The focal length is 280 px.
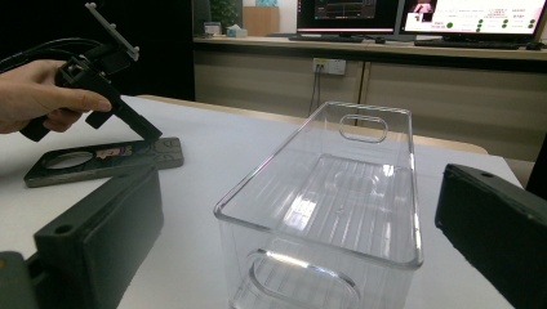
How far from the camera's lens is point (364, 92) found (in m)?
1.487

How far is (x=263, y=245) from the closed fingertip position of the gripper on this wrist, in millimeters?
50

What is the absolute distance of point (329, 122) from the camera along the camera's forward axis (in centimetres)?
35.4

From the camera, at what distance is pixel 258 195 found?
194 mm

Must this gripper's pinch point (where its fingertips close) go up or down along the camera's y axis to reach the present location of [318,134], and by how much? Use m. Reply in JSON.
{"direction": "up", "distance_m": 0.029}

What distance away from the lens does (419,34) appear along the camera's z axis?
1.551m

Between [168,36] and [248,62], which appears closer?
[168,36]

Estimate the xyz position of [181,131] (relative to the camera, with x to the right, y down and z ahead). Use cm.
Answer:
(-14.9, -3.5, 45.5)

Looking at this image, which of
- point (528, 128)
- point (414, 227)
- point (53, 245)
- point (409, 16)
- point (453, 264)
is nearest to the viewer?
point (53, 245)

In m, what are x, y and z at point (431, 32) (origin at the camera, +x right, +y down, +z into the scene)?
(0.868, -0.663, 1.522)

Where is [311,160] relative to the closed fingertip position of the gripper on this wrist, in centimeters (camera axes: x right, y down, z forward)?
(3.6, 0.1, 21.3)

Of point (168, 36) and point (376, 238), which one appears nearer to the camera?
point (376, 238)

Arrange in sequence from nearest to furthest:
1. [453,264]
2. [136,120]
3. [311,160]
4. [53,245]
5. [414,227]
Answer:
[53,245]
[414,227]
[453,264]
[311,160]
[136,120]

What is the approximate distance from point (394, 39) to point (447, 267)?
1.689m

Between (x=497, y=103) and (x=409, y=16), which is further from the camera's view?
(x=409, y=16)

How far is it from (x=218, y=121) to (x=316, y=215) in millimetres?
298

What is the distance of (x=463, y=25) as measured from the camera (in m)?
1.440

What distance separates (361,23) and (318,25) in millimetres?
277

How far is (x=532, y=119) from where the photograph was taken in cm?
125.6

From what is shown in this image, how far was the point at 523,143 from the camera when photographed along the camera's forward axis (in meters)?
1.307

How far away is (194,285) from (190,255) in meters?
0.028

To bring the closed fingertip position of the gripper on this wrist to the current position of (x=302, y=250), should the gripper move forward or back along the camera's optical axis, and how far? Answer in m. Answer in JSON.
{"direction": "forward", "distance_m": 0.019}

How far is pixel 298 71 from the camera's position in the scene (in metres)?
1.562

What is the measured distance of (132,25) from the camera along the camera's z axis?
1.462 metres

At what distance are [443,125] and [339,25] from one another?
0.861m

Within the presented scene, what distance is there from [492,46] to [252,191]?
1588mm

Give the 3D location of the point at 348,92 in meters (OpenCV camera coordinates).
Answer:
(0.411, -0.334, 1.512)
